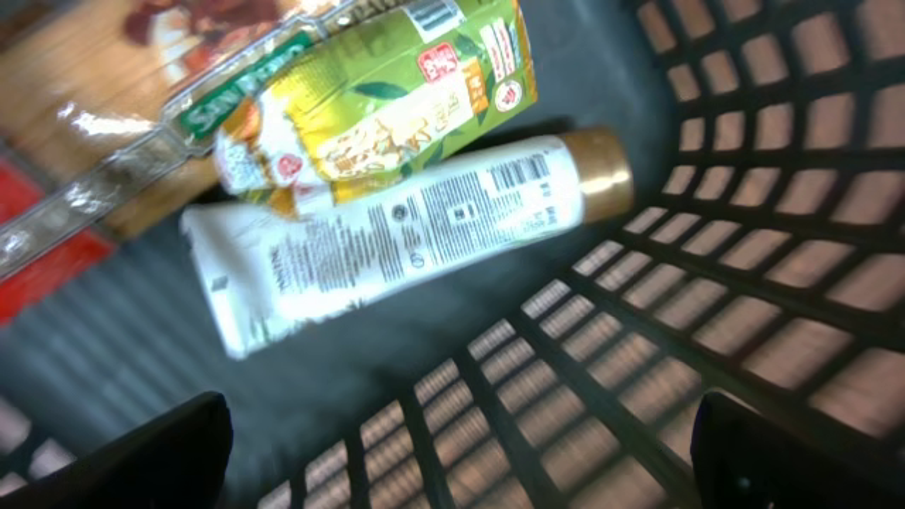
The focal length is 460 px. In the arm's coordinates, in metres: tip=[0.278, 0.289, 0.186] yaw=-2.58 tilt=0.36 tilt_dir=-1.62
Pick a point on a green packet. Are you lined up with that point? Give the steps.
Green packet: pixel (388, 96)
Going straight down, the gripper lands at: (396, 286)
Offset right in the image ≈ -0.004 m
Offset up in the image ≈ 0.080 m
Image right, in the arm's axes = (cos(yaw), sin(yaw)) = (cos(-2.58), sin(-2.58)) = (-0.846, -0.533)
Image up, in the arm's axes = (-sin(yaw), cos(yaw)) = (0.533, -0.846)
Move = offset right · image right + offset up · image up = -0.004 · (-0.846, -0.533) + 0.080 · (0.533, -0.846) = (0.046, -0.066) m
New position = tip + move = (0.278, 0.289) + (0.046, -0.066) = (0.324, 0.223) m
Length of the move = √(0.046² + (-0.066)²) = 0.080 m
Lined up (within 0.02 m)? 0.080 ≥ 0.02, so no
